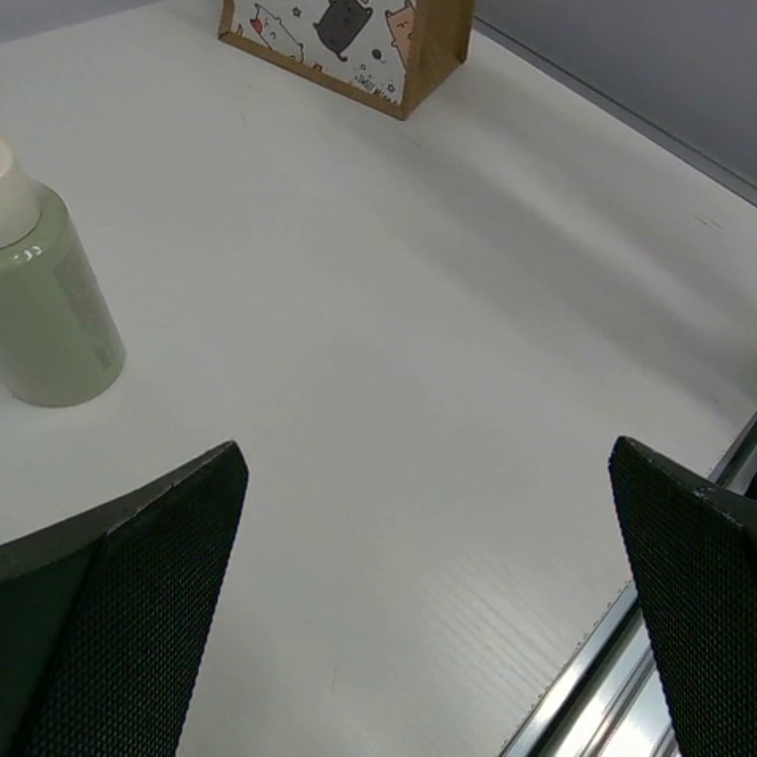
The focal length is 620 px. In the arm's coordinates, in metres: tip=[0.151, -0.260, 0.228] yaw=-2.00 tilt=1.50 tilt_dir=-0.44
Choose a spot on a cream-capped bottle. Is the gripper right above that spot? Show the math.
Cream-capped bottle: at (2, 256)
Going straight down, the gripper lands at: (365, 651)
Offset right in the image ≈ -0.180 m
Offset up in the image ≈ 0.136 m
Image right, in the arm's axes = (cos(yaw), sin(yaw)) = (cos(-2.00), sin(-2.00)) = (-0.416, -0.909)
Image up, in the arm's axes = (-sin(yaw), cos(yaw)) = (0.909, -0.416)
Move = offset right × image right + offset up × image up = -0.180 × (-0.416, -0.909) + 0.136 × (0.909, -0.416) = (0.199, 0.107) m
New position = tip + move = (0.151, -0.260) + (0.199, 0.107) = (0.350, -0.153) m
Distance to move = √(0.199² + 0.107²) = 0.226 m
Lined up (within 0.02 m)? 0.226 ≥ 0.02, so no
